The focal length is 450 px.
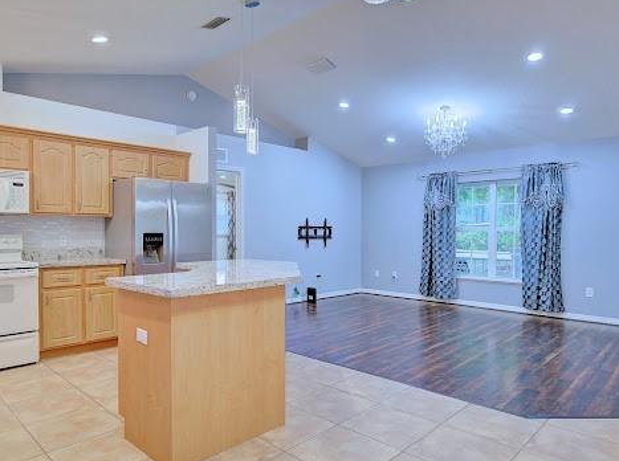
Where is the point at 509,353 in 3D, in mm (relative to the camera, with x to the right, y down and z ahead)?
(1988, 1225, 4559)

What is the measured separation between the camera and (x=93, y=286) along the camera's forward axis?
14.0 feet

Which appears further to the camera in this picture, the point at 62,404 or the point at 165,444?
the point at 62,404

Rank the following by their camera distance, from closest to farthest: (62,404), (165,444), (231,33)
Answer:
(165,444) → (62,404) → (231,33)

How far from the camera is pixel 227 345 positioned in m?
2.49

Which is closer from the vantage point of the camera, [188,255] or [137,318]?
[137,318]

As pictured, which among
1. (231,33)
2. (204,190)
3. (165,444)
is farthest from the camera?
(204,190)

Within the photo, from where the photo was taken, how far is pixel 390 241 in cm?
812

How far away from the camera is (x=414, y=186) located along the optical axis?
7804mm

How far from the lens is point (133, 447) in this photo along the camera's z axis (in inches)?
97.4

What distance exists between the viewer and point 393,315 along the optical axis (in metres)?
6.31

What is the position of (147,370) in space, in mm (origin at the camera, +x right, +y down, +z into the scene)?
(-885, 763, 2388)

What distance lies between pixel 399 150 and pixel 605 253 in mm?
3202

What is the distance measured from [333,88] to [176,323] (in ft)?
14.2

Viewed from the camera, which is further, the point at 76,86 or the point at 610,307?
the point at 610,307

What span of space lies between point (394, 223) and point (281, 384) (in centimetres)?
565

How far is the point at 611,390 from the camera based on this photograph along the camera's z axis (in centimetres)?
359

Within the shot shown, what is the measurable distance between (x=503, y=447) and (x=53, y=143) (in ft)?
14.6

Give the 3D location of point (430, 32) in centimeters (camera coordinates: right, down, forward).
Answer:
(115, -191, 437)

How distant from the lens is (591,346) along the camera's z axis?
193 inches

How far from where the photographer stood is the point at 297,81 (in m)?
5.80

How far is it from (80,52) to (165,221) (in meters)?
1.76

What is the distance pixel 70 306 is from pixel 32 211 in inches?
38.1
